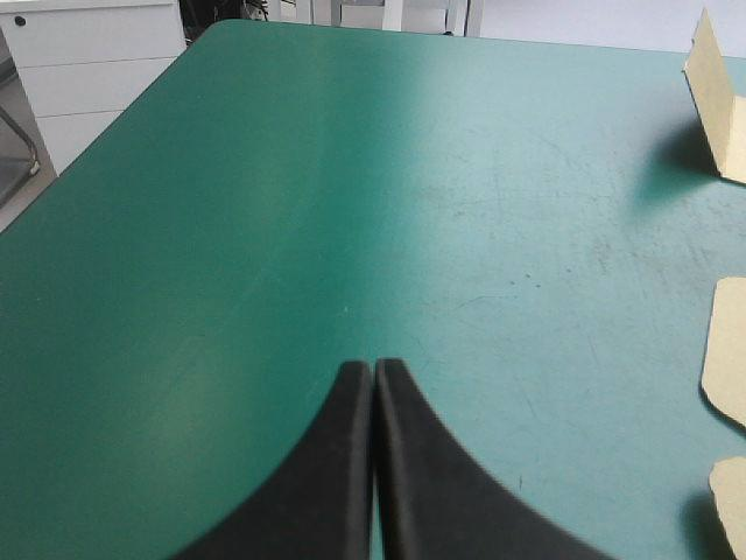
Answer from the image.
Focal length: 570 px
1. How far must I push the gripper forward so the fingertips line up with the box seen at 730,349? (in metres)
About 0.187 metres
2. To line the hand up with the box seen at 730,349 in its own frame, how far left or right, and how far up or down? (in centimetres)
20.6 centimetres to the right and 9.8 centimetres down
